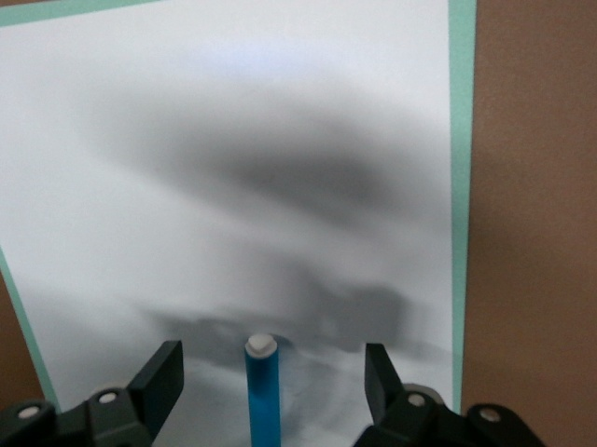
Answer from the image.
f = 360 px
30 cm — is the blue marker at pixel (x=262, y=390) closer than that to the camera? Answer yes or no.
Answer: Yes.
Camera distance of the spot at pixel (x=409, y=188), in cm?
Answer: 15.4 cm.
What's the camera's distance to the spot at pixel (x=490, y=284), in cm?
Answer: 16.6 cm.
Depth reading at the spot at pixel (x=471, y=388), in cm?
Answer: 18.2 cm.
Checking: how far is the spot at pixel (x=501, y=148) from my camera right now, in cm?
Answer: 14.9 cm.
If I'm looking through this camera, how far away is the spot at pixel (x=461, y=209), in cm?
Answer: 15.6 cm.
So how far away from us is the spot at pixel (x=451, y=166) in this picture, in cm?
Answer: 15.1 cm.
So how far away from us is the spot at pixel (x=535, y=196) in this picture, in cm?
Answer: 15.4 cm.
